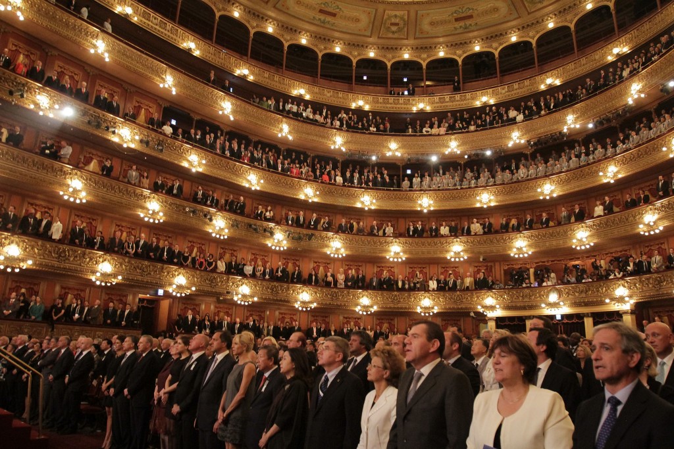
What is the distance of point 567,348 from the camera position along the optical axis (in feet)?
19.9

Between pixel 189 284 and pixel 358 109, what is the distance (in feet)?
44.8

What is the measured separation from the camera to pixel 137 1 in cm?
1966

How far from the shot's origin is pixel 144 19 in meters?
19.2

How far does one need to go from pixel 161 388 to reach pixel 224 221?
45.0ft

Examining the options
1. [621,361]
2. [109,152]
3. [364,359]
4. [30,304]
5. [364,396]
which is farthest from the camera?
[109,152]

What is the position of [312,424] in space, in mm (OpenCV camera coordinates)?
(-203, 1689, 3945)

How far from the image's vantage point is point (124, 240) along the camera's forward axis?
17.2 metres

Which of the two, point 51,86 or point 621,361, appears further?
point 51,86

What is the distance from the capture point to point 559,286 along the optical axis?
19.3 meters

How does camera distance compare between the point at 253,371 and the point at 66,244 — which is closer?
the point at 253,371

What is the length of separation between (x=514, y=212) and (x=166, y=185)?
54.0 feet

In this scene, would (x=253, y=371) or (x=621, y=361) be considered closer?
(x=621, y=361)

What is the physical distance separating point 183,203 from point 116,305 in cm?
455

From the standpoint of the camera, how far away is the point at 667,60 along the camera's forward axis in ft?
57.1

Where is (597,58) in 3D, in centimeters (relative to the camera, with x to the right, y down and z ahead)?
(1207, -772, 2167)

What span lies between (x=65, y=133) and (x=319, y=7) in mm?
15111

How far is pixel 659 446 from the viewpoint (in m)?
2.06

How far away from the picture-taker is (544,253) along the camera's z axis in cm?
2134

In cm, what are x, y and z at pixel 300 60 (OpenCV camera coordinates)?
(-214, -966, 2742)

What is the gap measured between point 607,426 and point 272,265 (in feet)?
67.5

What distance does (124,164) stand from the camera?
730 inches

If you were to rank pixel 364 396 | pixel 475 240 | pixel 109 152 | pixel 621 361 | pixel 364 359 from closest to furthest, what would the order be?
pixel 621 361 → pixel 364 396 → pixel 364 359 → pixel 109 152 → pixel 475 240
